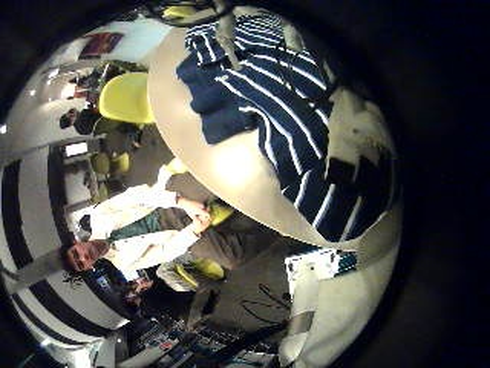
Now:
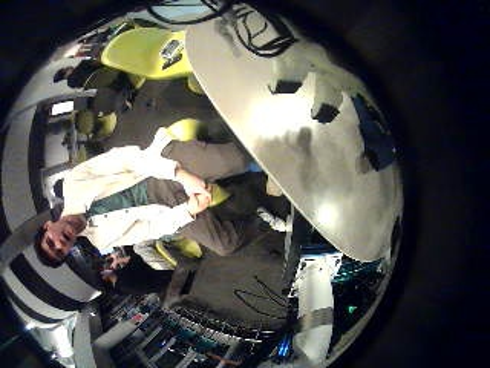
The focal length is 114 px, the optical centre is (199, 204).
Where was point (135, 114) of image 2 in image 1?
[144, 152]
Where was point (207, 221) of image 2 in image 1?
[211, 238]
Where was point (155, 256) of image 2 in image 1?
[176, 279]
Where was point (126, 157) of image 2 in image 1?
[138, 193]
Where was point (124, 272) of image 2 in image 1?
[148, 295]
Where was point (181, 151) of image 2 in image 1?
[181, 182]
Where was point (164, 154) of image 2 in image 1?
[167, 187]
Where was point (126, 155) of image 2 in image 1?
[138, 192]
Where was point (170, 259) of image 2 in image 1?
[191, 281]
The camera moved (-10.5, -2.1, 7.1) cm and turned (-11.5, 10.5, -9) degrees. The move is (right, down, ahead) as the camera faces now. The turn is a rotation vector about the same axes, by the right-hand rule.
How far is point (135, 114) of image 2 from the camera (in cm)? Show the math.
Match in image 1: (144, 152)
Lens distortion: too large to triangulate
Depth by eye ~ 126.0 cm
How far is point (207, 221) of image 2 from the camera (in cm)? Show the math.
Match in image 1: (211, 238)
Lens distortion: small
Without the rotation = (211, 238) rotated by (11.5, -10.5, 9) degrees = (186, 214)
Disparity in x = 186 - 207 = -21 px
Pixels from centre = 186 - 199 = -13 px
Depth = (focal length * move right - pixels from centre * move ahead) / disparity = (114 * (-10.5) - (-13) * 7.1) / (-21) = (-1197 - (-92.3)) / (-21) = -1104.7 / (-21) = 52.6 cm
